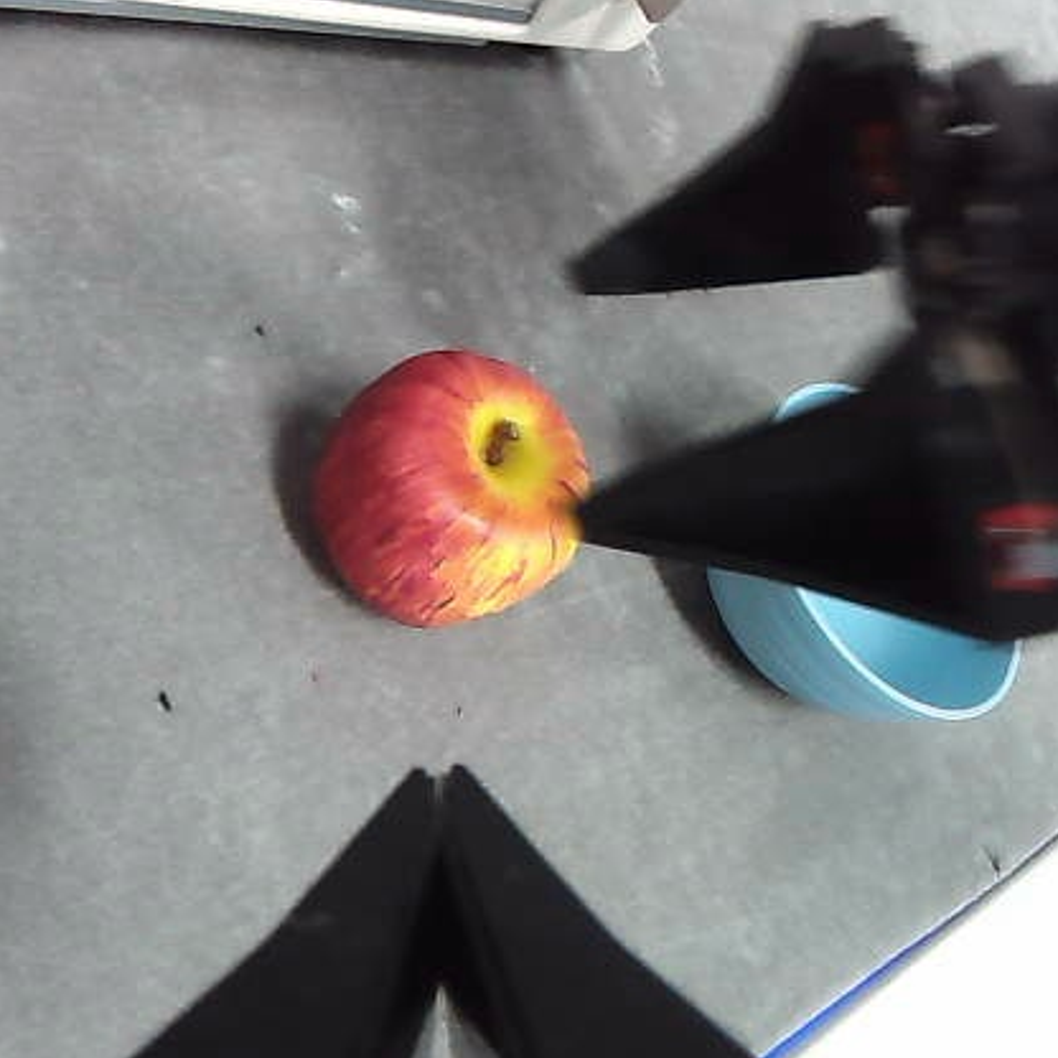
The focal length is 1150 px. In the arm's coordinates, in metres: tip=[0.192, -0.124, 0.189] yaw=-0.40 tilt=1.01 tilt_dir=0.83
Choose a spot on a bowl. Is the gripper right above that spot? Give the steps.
Bowl: pixel (843, 657)
Spot straight below the gripper: (69, 1039)
Error right in the picture ≈ 0.195 m
Error up in the picture ≈ 0.109 m
Picture right, in the arm's axes = (cos(yaw), sin(yaw)) = (cos(-0.40), sin(-0.40)) = (0.921, -0.389)
Picture up, in the arm's axes = (-sin(yaw), cos(yaw)) = (0.389, 0.921)
Move = error right · picture right + error up · picture up = 0.195 · (0.921, -0.389) + 0.109 · (0.389, 0.921) = (0.222, 0.025) m
Target = tip + move = (0.192, -0.124) + (0.222, 0.025) = (0.414, -0.099) m
Distance to move = √(0.222² + 0.025²) = 0.223 m
Lined up (within 0.02 m)? 0.223 ≥ 0.02, so no
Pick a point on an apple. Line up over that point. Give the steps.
Apple: pixel (453, 479)
Spot straight below the gripper: (69, 1039)
Error right in the picture ≈ 0.061 m
Error up in the picture ≈ 0.127 m
Picture right, in the arm's axes = (cos(yaw), sin(yaw)) = (cos(-0.40), sin(-0.40)) = (0.921, -0.389)
Picture up, in the arm's axes = (-sin(yaw), cos(yaw)) = (0.389, 0.921)
Move = error right · picture right + error up · picture up = 0.061 · (0.921, -0.389) + 0.127 · (0.389, 0.921) = (0.106, 0.093) m
Target = tip + move = (0.192, -0.124) + (0.106, 0.093) = (0.298, -0.031) m
Distance to move = √(0.106² + 0.093²) = 0.141 m
Lined up already (within 0.02 m)? 0.141 ≥ 0.02, so no
